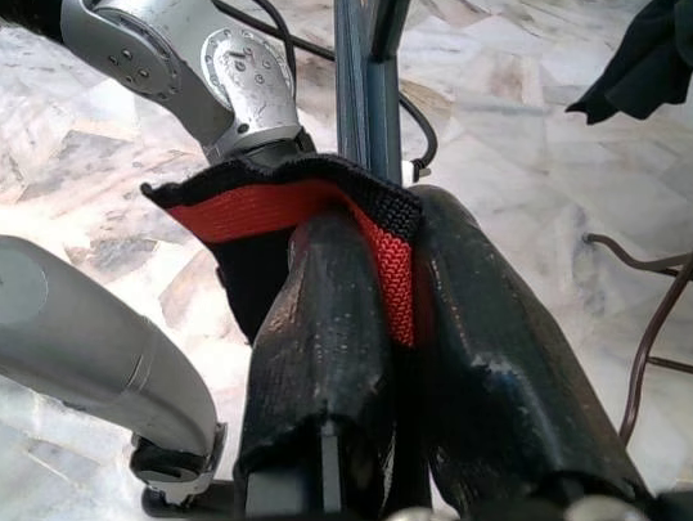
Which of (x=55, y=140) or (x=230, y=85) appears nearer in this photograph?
(x=230, y=85)

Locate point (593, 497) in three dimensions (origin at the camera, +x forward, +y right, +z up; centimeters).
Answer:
(6.0, 2.9, -2.8)

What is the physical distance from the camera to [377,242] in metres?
0.072

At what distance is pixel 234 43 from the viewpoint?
26.9 cm

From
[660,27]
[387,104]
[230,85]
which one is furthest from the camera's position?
[660,27]

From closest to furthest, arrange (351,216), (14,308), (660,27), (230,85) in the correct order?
1. (351,216)
2. (230,85)
3. (14,308)
4. (660,27)

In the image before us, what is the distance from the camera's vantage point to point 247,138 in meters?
0.272

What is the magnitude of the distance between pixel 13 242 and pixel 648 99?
2.916 feet

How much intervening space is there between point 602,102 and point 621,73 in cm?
5.4

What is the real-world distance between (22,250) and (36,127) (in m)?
1.143

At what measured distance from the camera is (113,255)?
1086 millimetres

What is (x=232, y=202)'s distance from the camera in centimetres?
10.0

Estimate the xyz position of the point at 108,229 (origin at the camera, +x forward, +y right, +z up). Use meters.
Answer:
(1.124, -0.523, 0.068)

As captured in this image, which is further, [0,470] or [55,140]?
[55,140]

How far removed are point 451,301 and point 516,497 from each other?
0.026 meters

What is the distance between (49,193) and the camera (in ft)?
3.813

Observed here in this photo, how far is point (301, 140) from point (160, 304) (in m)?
0.835

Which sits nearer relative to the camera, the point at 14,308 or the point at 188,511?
the point at 14,308

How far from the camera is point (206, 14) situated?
0.856ft

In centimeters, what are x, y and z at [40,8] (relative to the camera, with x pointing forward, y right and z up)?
(25.4, -15.2, 12.5)

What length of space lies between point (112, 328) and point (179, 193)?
32.3 centimetres

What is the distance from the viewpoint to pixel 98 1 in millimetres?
244

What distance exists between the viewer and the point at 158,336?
0.446m
